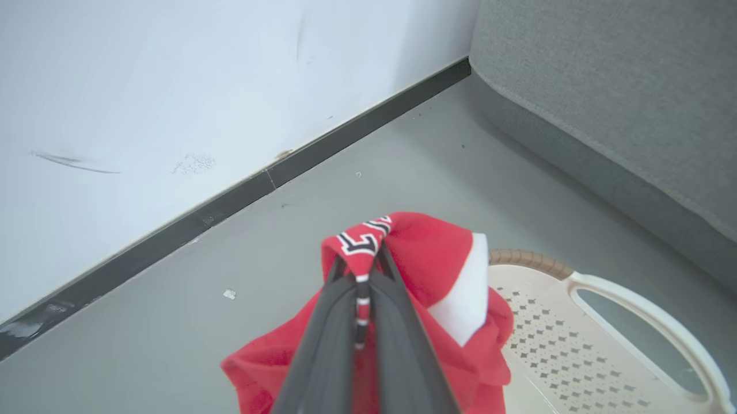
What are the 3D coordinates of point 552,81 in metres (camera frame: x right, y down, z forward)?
(0.187, -0.141, 0.278)

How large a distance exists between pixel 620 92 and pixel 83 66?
47.3 centimetres

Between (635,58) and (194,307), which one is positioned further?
(194,307)

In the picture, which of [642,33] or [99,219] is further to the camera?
[99,219]

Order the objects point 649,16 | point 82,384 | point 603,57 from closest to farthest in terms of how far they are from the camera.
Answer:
point 649,16 → point 603,57 → point 82,384

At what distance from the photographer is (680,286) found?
1.043 ft

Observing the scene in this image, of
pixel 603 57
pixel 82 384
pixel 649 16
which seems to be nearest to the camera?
pixel 649 16

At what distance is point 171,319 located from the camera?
0.352 meters

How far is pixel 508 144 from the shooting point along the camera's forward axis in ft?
1.413

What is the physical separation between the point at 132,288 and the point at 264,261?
18.7 centimetres

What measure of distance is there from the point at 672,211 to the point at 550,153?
5.03 inches

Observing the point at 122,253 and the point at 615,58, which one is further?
the point at 122,253

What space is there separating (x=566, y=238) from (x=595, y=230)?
0.042 meters

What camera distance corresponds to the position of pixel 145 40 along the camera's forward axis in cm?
23.4

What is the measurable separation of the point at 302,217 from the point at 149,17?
0.873ft

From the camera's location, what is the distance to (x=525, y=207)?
38.4 cm

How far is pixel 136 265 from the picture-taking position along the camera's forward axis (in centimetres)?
37.7

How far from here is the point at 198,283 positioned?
1.217 feet

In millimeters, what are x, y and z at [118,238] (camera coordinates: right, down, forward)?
(-330, 25, 355)

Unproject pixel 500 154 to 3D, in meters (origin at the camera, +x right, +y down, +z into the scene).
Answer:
(0.199, -0.099, 0.425)

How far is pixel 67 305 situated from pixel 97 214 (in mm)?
150

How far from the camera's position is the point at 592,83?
253 millimetres

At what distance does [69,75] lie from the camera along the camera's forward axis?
0.728 ft
